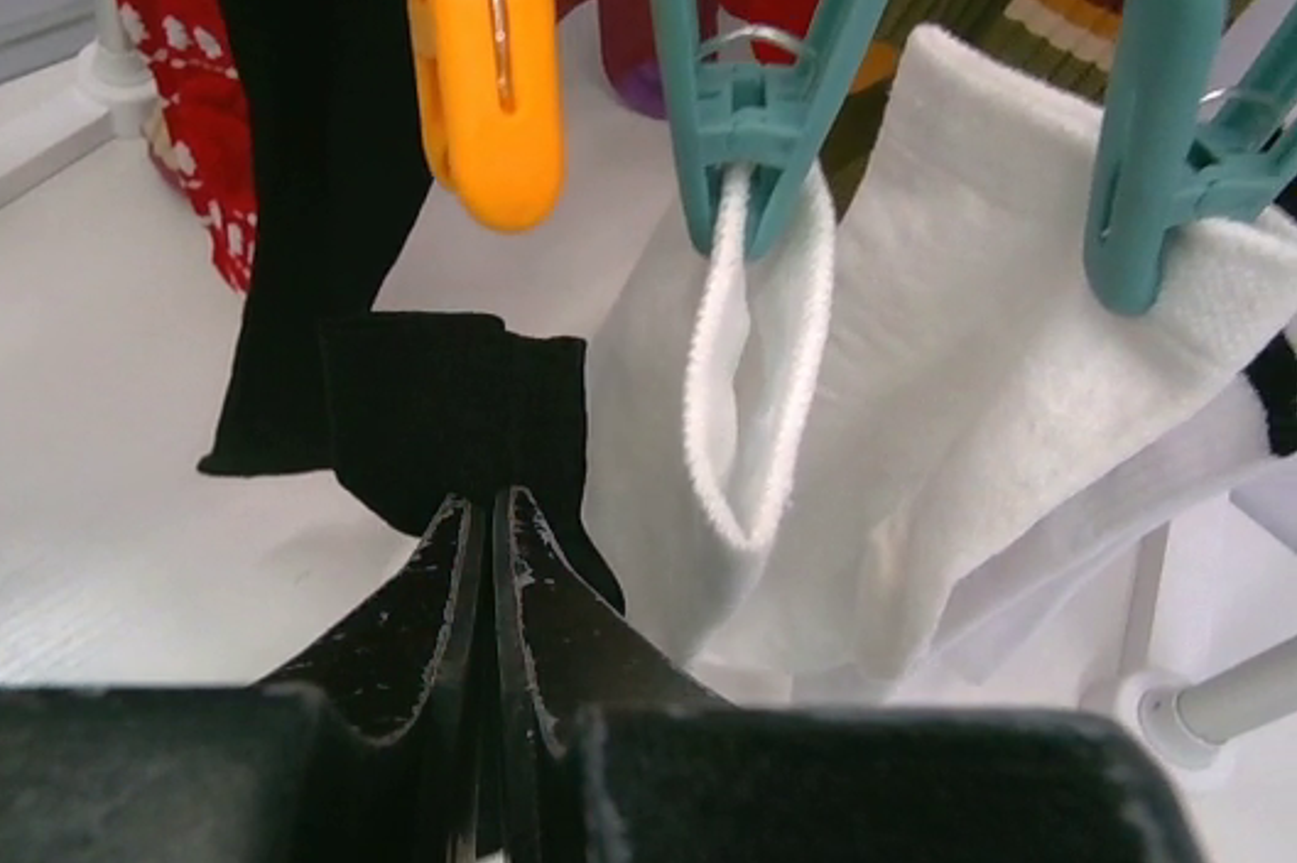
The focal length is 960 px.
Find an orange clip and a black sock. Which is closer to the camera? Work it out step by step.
Orange clip: at (479, 30), depth ≈ 10.8 cm
Black sock: at (467, 410), depth ≈ 15.3 cm
Comparison: 10.8 < 15.3
Answer: orange clip
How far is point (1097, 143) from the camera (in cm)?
14.3
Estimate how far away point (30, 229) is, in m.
0.502
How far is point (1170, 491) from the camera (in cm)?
20.5
